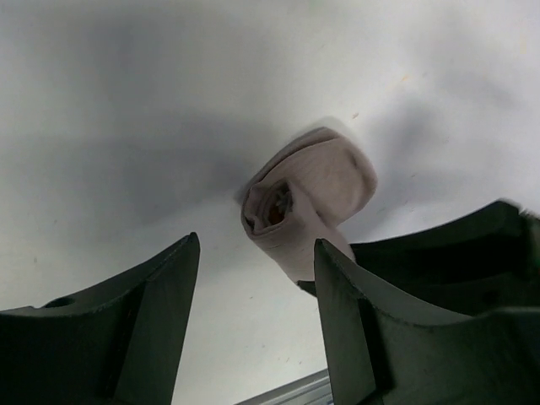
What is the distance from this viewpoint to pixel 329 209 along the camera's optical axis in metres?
0.21

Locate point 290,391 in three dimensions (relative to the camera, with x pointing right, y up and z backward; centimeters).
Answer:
(2.4, -20.7, -36.3)

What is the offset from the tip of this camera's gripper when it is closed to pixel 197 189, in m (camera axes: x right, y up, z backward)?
(-0.031, 0.026, -0.023)

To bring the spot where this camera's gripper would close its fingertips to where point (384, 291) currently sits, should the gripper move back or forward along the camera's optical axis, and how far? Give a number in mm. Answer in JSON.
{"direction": "back", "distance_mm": 63}

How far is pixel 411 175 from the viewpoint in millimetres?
277

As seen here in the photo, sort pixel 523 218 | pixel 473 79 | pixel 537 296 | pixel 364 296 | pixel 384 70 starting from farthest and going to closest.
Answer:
pixel 473 79
pixel 384 70
pixel 523 218
pixel 537 296
pixel 364 296

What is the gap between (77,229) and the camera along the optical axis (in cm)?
14.9

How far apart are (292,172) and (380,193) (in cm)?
10.7

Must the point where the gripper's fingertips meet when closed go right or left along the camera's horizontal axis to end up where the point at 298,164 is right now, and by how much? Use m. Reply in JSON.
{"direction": "right", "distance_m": 0.023}

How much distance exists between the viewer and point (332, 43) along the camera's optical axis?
6.77 inches

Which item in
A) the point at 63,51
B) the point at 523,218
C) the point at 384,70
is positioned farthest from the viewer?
the point at 384,70

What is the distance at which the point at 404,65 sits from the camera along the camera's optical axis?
0.21 meters

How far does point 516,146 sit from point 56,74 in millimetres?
432

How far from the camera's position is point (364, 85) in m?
0.20

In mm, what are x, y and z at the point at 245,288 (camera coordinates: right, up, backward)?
(-17, -60, -234)

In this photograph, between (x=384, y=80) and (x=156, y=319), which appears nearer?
(x=156, y=319)

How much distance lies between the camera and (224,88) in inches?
6.02

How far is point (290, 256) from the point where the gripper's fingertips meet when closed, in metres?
0.04

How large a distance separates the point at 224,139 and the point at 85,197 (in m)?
0.07

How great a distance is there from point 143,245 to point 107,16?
0.345 feet

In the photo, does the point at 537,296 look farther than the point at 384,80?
No

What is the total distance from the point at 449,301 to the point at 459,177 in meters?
0.21

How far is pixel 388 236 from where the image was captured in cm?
30.8

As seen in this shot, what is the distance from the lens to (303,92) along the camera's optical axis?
0.18 meters

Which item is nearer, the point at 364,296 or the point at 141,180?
the point at 364,296

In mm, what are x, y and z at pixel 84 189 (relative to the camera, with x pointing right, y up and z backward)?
(-80, 7, -142)
